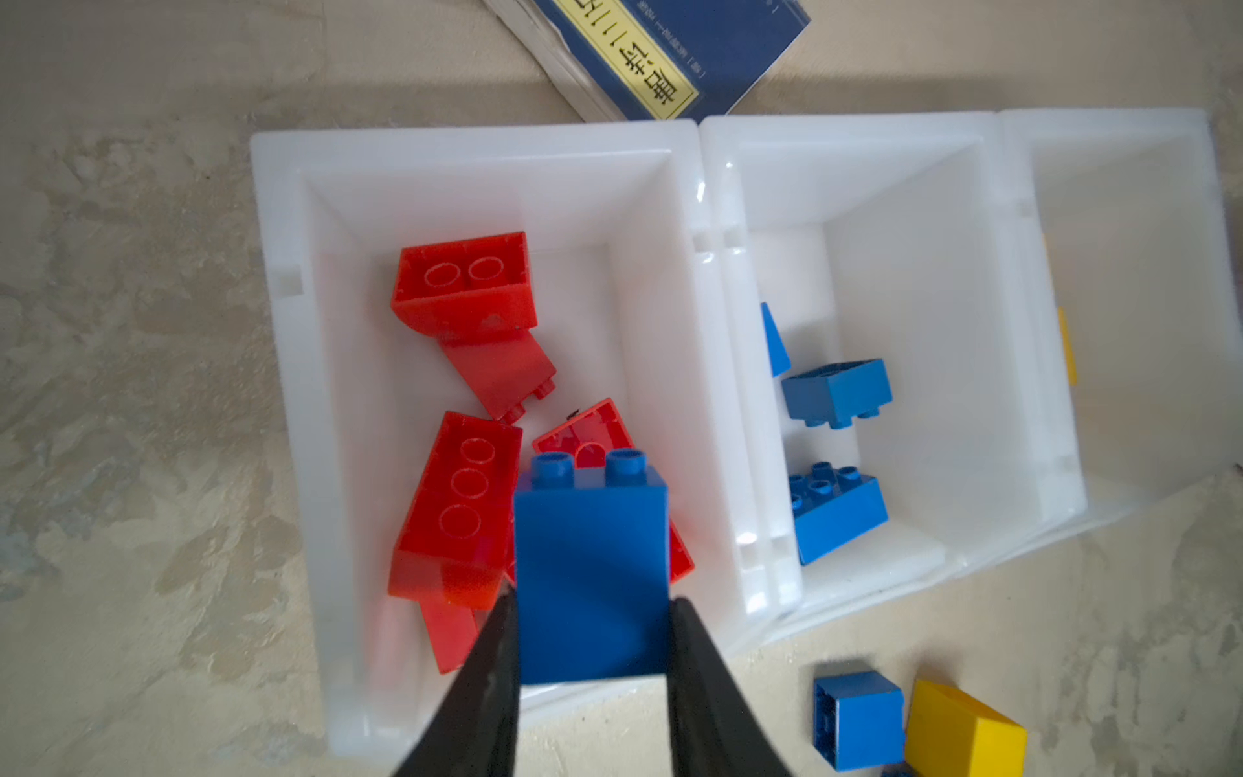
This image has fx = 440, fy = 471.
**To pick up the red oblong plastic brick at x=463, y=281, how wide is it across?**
About 1.9 in.

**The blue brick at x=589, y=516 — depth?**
About 3.5 in.

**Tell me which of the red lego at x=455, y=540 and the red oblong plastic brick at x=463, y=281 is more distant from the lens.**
The red oblong plastic brick.

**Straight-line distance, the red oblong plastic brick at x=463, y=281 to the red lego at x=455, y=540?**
About 3.2 in.

